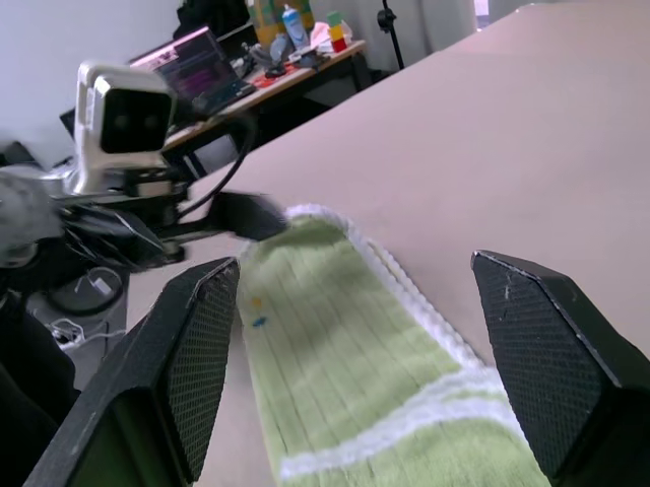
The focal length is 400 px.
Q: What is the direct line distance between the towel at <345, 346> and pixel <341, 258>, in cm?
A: Around 8.3 cm, point to point.
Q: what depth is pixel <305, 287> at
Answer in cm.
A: I'd say 31.2 cm.
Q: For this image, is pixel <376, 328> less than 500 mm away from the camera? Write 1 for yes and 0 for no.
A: 1
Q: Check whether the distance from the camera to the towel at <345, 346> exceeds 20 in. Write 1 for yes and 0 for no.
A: 0
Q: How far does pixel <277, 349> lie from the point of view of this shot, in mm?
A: I'd say 271 mm.
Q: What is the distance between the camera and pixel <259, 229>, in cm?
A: It's 23.4 cm away.
